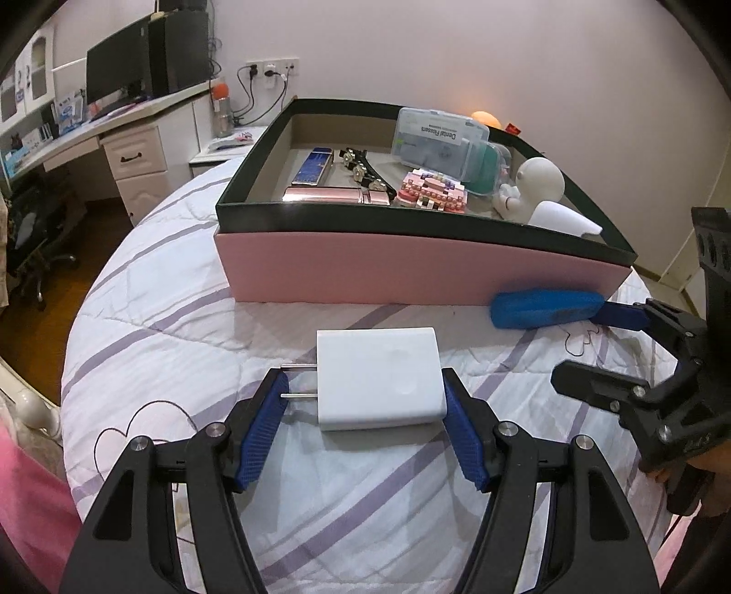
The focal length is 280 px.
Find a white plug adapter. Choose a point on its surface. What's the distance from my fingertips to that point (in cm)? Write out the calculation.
Where the fingertips would meet: at (358, 374), depth ≈ 13.1 cm
White plug adapter: at (379, 377), depth ≈ 10.3 cm
Ahead = object depth - fingertip depth = 10.3 - 13.1 = -2.8 cm
Right of the fingertips ≈ 0.8 cm
Down from the fingertips ≈ -0.6 cm
Total distance = √(ahead² + right² + down²) = √((-2.8)² + 0.8² + (-0.6)²) = 3.0 cm
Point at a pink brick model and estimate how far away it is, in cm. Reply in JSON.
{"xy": [434, 192], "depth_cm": 18.7}
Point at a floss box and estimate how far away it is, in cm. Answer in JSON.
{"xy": [438, 141], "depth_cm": 21.3}
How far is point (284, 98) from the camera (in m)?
1.006
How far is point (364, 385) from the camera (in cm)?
10.1
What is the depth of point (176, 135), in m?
0.735
